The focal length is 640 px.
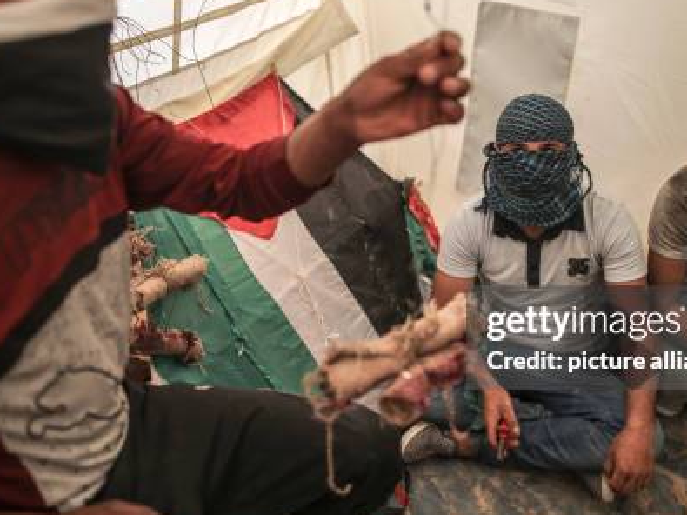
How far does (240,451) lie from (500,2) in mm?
2040

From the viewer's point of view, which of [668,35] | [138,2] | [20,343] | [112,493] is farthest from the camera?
[668,35]

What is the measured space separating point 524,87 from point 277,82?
1001 mm

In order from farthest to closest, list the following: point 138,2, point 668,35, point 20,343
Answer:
1. point 668,35
2. point 138,2
3. point 20,343

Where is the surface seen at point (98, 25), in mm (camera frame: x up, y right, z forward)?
(283, -298, 782)

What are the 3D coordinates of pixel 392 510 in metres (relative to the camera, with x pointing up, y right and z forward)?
(-0.78, 0.15, 2.04)

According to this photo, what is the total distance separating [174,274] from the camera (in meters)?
2.07

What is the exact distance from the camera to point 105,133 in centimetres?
80

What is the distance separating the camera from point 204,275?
2.19m

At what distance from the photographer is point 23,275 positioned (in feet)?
2.67

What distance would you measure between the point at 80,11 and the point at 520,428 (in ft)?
6.14

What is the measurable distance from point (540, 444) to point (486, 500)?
25 centimetres

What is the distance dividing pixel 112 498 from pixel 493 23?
218 cm

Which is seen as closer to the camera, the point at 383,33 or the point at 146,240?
the point at 146,240

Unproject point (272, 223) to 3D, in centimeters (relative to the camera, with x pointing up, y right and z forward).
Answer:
(12, -25, 231)

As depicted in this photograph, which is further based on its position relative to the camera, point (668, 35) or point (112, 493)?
point (668, 35)

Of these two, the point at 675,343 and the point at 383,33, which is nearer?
the point at 675,343

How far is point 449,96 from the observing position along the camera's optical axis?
88cm

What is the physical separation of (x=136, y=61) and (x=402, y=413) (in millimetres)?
1652

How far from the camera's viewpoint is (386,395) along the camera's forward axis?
41.7 inches

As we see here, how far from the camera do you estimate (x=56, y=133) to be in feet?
2.48

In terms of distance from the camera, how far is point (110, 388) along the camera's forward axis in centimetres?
100

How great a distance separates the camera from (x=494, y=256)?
2.02 metres
